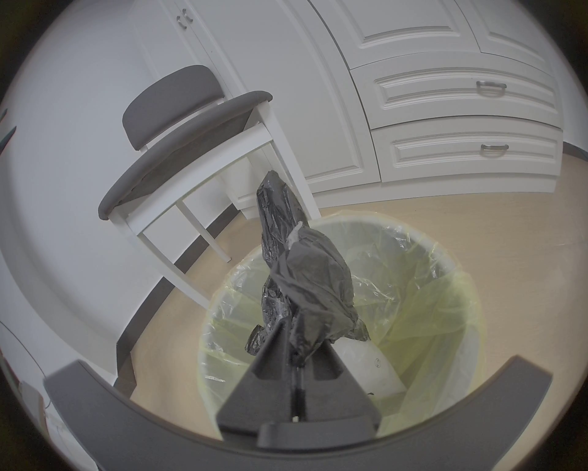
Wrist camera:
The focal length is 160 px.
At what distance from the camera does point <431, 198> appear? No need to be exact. About 0.44 m
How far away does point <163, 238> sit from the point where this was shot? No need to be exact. About 0.76 m
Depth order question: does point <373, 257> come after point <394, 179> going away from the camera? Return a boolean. False
